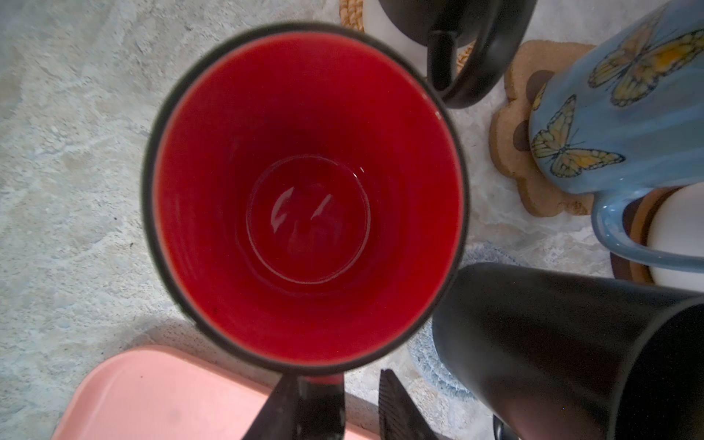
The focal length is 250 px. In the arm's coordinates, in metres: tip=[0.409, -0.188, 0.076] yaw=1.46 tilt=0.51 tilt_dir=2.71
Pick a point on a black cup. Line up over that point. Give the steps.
Black cup: pixel (578, 353)
Where the gripper would land: (338, 376)
Offset right in the image ~ 0.078 m
Offset up in the image ~ 0.013 m
Image right, in the arm's axes = (cos(yaw), sin(yaw)) = (cos(1.46), sin(1.46)) = (0.111, 0.994)
Image up, in the arm's axes = (-sin(yaw), cos(yaw)) = (-0.994, 0.111)
Move = offset right * image right + offset up * image up = 0.078 * (0.111, 0.994) + 0.013 * (-0.994, 0.111) = (-0.004, 0.079) m
Target = tip + move = (0.409, -0.188) + (-0.004, 0.079) = (0.405, -0.109) m
Distance to move = sqrt((-0.004)**2 + 0.079**2) = 0.079 m
Already lined up (within 0.02 m)? 0.079 >= 0.02, so no
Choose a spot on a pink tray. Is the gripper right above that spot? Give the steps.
Pink tray: pixel (155, 393)
Where the gripper would land: (338, 376)
Offset right in the image ~ -0.097 m
Offset up in the image ~ -0.035 m
Image right, in the arm's axes = (cos(yaw), sin(yaw)) = (cos(1.46), sin(1.46)) = (0.111, 0.994)
Image up, in the arm's axes = (-sin(yaw), cos(yaw)) = (-0.994, 0.111)
Move = offset right * image right + offset up * image up = -0.097 * (0.111, 0.994) + (-0.035) * (-0.994, 0.111) = (0.024, -0.100) m
Target = tip + move = (0.409, -0.188) + (0.024, -0.100) = (0.433, -0.288) m
Distance to move = sqrt(0.024**2 + (-0.100)**2) = 0.103 m
Lined up (within 0.02 m)? 0.103 >= 0.02, so no
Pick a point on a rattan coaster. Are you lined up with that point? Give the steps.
Rattan coaster: pixel (543, 57)
Where the gripper would land: (338, 376)
Offset right in the image ~ 0.164 m
Offset up in the image ~ 0.173 m
Image right, in the arm's axes = (cos(yaw), sin(yaw)) = (cos(1.46), sin(1.46)) = (0.111, 0.994)
Image up, in the arm's axes = (-sin(yaw), cos(yaw)) = (-0.994, 0.111)
Move = offset right * image right + offset up * image up = 0.164 * (0.111, 0.994) + 0.173 * (-0.994, 0.111) = (-0.154, 0.182) m
Target = tip + move = (0.409, -0.188) + (-0.154, 0.182) = (0.255, -0.006) m
Distance to move = sqrt((-0.154)**2 + 0.182**2) = 0.238 m
Lined up (within 0.02 m)? 0.238 >= 0.02, so no
